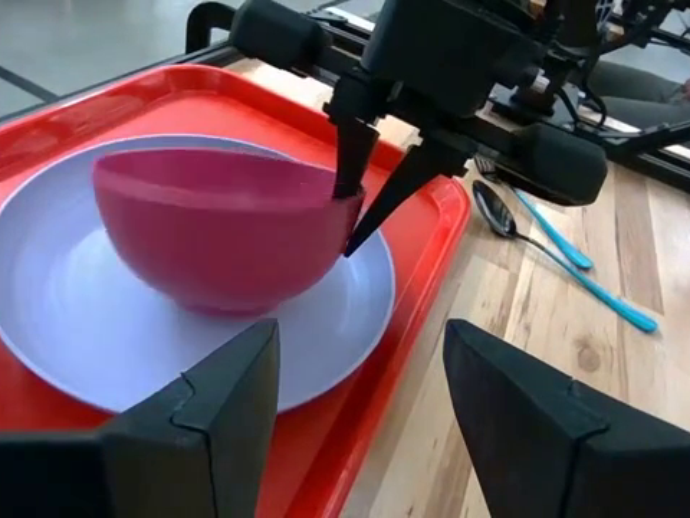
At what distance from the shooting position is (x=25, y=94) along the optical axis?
6.120 feet

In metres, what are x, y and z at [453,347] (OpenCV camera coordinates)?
(0.023, 0.019, 0.100)

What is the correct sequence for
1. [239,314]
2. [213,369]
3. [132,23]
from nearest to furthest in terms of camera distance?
[213,369], [239,314], [132,23]

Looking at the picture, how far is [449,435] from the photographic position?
28.3 cm

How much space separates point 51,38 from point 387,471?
9.080 ft

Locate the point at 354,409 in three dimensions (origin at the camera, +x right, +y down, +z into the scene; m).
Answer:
(0.005, 0.087, 0.270)

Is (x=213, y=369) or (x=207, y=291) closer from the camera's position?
(x=213, y=369)

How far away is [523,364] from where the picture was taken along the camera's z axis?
3.21 inches

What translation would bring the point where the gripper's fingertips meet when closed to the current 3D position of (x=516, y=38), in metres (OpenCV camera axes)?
(0.055, -0.099, 0.058)

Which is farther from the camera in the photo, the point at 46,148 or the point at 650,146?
the point at 650,146

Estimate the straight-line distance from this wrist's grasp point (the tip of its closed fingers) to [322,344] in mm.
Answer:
188

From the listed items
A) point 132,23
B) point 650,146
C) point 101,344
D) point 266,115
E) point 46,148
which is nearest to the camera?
point 101,344

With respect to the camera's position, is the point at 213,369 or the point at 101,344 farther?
the point at 101,344

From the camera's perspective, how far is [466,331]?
9.9cm

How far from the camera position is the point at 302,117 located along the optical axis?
496 millimetres

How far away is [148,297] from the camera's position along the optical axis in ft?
0.98

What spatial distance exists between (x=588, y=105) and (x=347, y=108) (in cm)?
66.0

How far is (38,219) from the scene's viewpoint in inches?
11.55

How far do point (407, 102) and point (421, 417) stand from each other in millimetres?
184

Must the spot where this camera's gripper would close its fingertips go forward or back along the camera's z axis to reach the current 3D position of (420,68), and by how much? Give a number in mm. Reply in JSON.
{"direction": "forward", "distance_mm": 77}

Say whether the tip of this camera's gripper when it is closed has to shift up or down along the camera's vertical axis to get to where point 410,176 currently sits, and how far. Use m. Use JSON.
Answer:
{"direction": "up", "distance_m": 0.061}

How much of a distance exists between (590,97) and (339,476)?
682 millimetres

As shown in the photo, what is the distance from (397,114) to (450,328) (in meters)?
0.15

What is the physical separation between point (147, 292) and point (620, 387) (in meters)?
0.34

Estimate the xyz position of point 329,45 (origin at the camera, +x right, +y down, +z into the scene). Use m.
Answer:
(-0.008, -0.109, 0.239)

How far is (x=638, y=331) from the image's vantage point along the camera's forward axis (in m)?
0.40

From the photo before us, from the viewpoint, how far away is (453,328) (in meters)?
0.10
